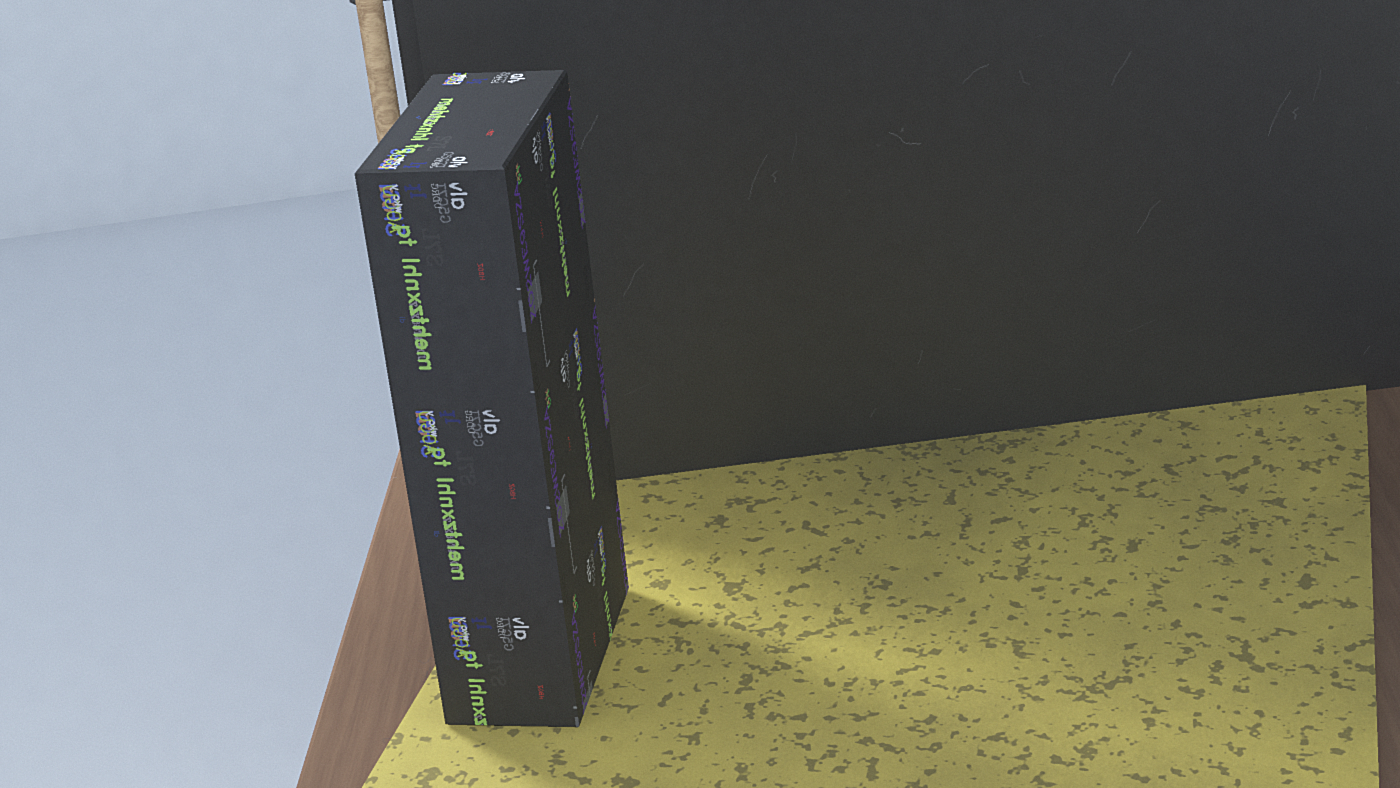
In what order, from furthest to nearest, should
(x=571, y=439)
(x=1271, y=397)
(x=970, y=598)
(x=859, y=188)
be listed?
(x=1271, y=397), (x=859, y=188), (x=970, y=598), (x=571, y=439)

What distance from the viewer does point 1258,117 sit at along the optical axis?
804 millimetres

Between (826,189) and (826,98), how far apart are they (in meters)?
0.03

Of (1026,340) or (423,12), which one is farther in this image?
(1026,340)

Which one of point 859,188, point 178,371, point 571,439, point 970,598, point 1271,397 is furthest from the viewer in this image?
point 178,371

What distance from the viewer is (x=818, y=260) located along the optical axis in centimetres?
81.0

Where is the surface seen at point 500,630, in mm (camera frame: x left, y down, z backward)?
(59, 70, -688)

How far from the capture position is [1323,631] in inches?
27.99

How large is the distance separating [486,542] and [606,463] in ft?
0.24

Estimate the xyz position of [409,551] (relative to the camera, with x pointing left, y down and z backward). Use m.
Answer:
(0.101, 0.055, -0.811)

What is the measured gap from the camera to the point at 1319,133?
0.81 m

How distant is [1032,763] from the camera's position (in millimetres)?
664

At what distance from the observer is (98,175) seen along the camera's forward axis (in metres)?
3.76

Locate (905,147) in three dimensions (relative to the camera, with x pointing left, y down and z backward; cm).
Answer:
(-7.0, -8.4, -79.5)

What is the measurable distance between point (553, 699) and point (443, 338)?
0.396 ft

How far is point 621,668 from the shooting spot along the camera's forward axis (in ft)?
2.39

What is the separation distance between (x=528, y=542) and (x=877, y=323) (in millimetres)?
199

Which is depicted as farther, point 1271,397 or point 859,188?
point 1271,397

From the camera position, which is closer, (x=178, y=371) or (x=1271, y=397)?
(x=1271, y=397)

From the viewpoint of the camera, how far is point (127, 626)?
2.63 metres

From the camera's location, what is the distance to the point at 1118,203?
813 millimetres

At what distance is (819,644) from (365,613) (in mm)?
156

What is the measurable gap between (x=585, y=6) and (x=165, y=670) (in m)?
1.91
